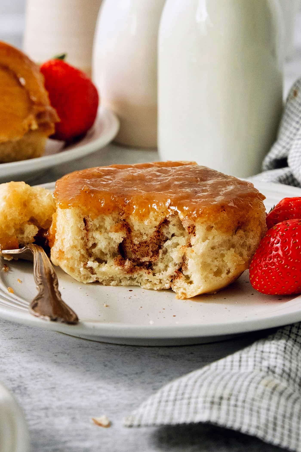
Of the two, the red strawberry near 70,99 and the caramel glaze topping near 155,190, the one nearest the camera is the caramel glaze topping.
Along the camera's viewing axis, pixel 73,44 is 20.7 in out.
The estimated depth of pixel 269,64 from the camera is 15.6 in.
